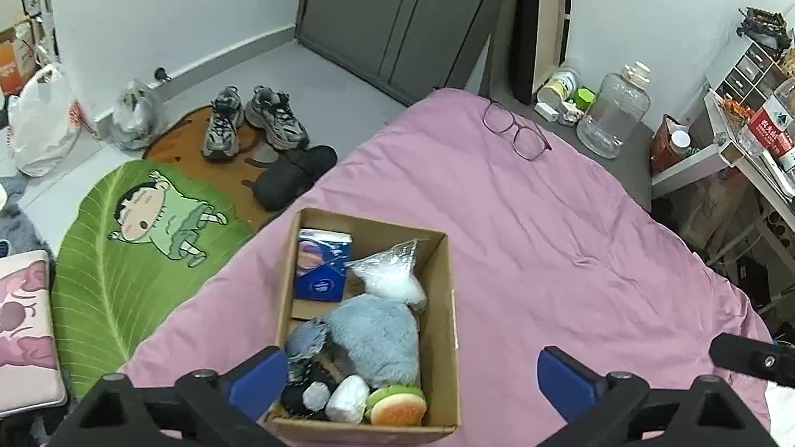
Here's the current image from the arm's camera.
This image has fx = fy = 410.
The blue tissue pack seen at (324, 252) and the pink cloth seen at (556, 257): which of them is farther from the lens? the pink cloth
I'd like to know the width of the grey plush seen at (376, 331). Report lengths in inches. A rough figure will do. roughly 4 inches
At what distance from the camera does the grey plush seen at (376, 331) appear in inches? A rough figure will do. roughly 14 inches
